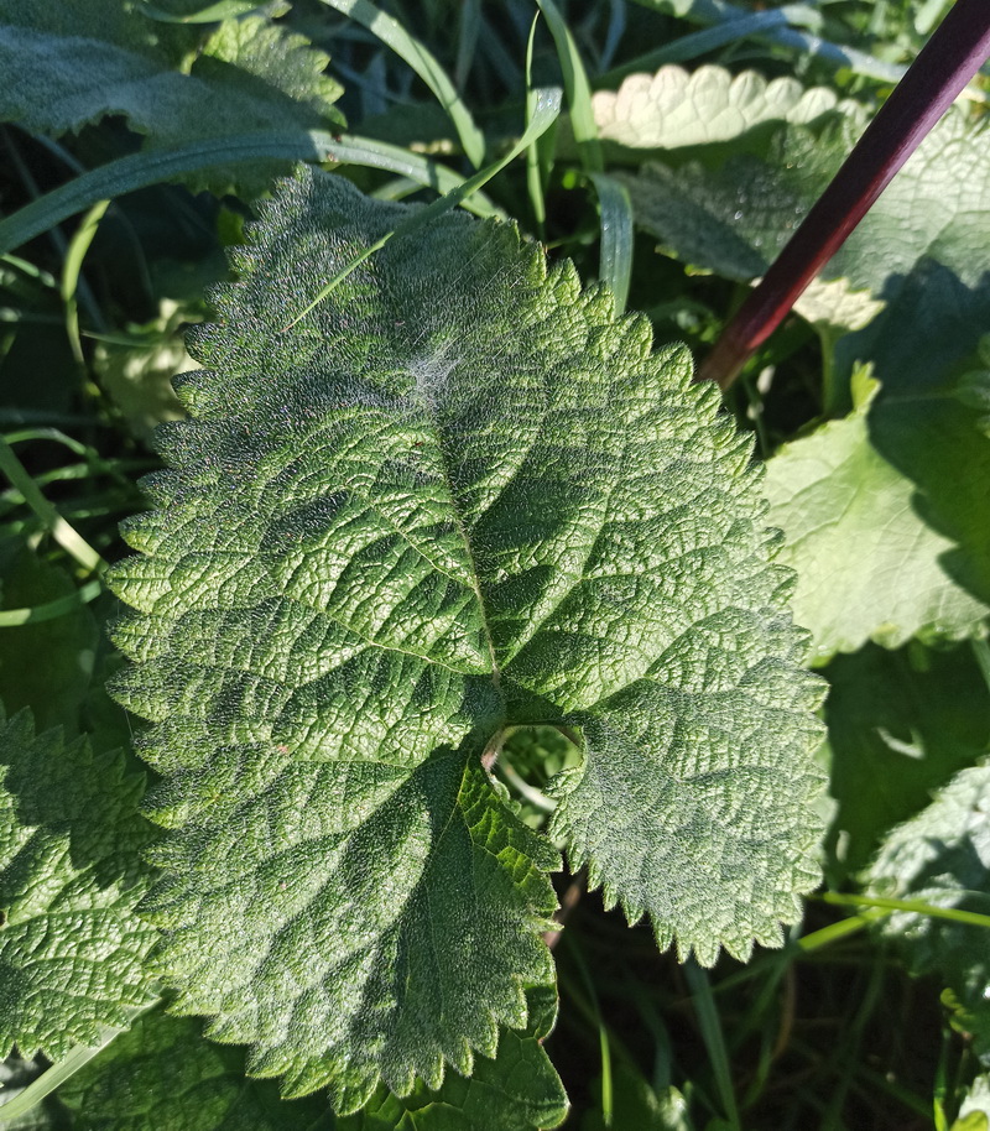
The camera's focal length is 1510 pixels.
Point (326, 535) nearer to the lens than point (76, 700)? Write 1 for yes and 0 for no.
1

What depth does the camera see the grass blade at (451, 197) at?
The camera sees the grass blade at (451, 197) at a depth of 29.6 cm.

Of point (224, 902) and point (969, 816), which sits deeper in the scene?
Depth comparison of point (224, 902) and point (969, 816): the farther is point (969, 816).

